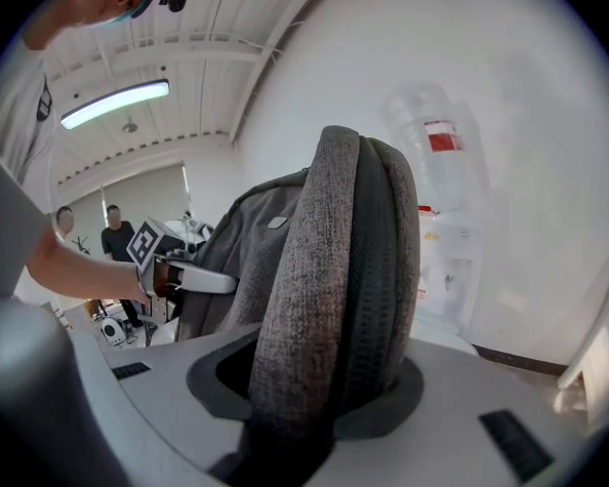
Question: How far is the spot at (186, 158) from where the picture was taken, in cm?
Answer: 226.3 cm.

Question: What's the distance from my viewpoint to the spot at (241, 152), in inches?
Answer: 102.1 in.

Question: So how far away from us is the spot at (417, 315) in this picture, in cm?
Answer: 51.1 cm.

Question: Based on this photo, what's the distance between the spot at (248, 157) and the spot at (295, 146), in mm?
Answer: 1471 mm.

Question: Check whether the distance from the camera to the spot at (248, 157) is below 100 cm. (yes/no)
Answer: No.

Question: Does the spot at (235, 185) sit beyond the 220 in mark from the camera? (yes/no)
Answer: No.

